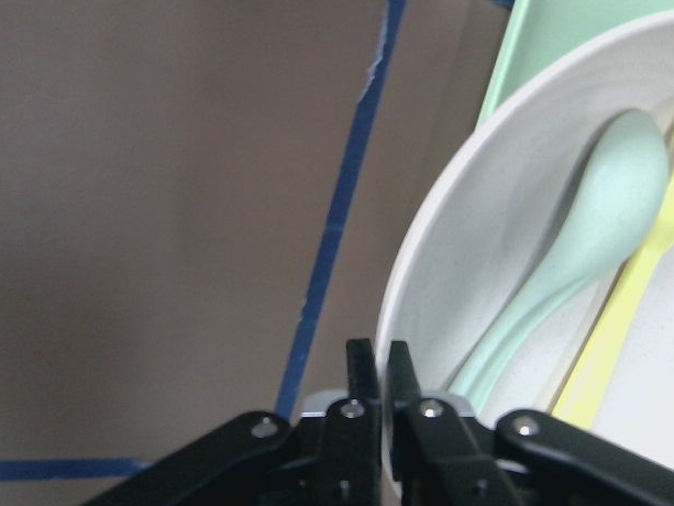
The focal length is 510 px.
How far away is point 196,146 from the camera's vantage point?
0.676ft

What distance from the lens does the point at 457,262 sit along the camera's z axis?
0.526ft

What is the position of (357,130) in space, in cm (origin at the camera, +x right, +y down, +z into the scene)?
(0.9, -5.5, 23.0)

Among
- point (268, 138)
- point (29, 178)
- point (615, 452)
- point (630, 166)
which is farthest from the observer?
point (268, 138)

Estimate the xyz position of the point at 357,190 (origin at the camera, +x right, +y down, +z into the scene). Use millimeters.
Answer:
(10, -29, 238)

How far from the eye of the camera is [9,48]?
0.572 feet

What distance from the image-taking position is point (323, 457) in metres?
0.096

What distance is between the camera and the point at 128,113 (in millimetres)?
194

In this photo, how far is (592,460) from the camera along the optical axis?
98 mm

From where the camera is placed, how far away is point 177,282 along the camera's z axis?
0.220 meters

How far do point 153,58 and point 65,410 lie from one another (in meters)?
0.150

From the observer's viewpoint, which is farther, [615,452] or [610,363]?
[610,363]

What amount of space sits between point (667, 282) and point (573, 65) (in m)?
0.131

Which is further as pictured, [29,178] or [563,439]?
[29,178]

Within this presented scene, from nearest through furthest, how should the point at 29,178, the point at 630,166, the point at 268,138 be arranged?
the point at 630,166, the point at 29,178, the point at 268,138

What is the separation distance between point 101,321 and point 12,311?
0.032m

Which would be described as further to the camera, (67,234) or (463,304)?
(67,234)

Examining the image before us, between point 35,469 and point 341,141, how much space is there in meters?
0.194

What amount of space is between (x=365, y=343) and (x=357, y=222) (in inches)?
4.16

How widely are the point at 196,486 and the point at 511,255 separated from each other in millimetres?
120

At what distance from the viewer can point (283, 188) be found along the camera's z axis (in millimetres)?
225

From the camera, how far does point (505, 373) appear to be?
0.620 feet

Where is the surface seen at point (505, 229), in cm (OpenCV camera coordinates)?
(5.4, -0.8, 16.5)
